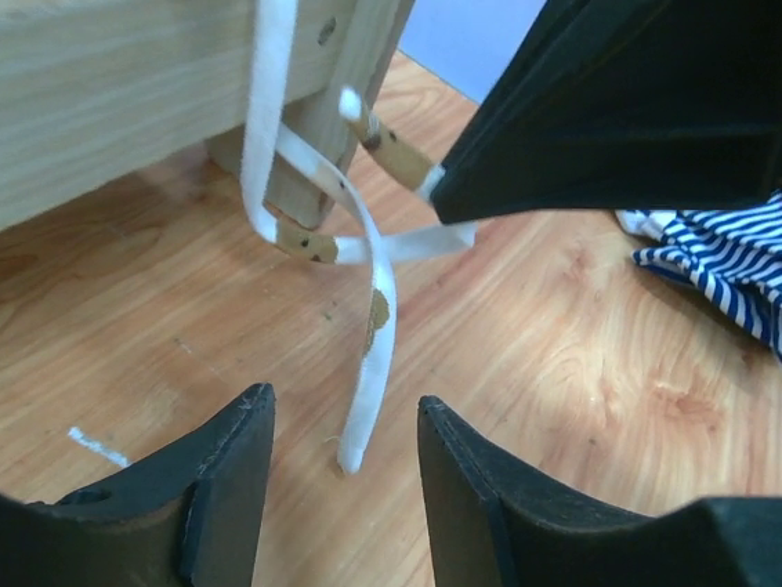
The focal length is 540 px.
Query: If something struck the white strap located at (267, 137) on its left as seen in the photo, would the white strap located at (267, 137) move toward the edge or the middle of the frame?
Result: The middle.
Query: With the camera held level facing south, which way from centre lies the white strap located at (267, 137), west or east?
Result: East.
